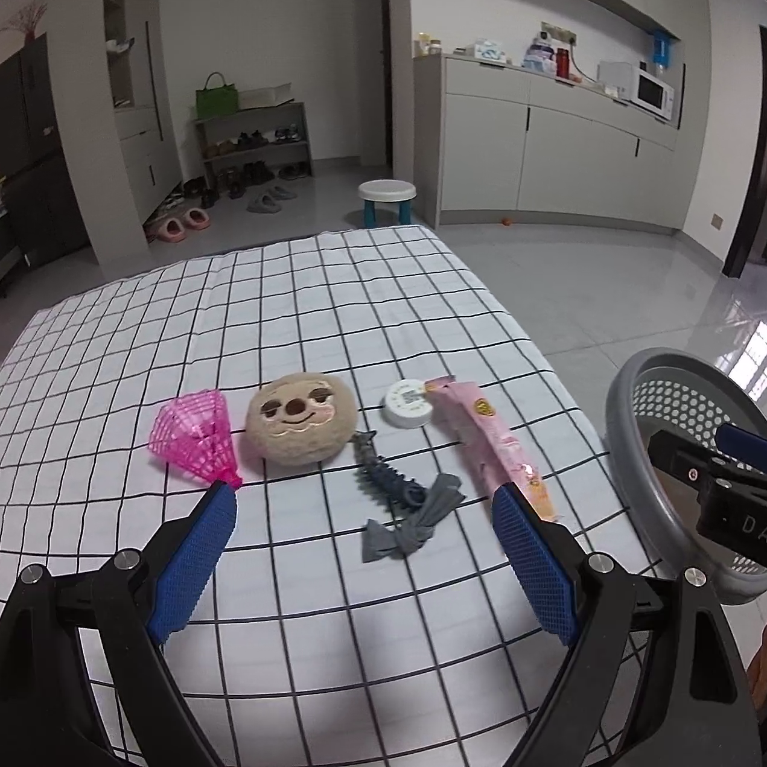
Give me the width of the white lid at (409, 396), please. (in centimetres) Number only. 3.5
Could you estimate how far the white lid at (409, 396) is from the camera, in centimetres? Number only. 27.3
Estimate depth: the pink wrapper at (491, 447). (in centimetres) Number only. 22.0
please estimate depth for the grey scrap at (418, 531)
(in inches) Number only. 7.8
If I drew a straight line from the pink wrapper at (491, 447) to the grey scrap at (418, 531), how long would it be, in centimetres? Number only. 7.0
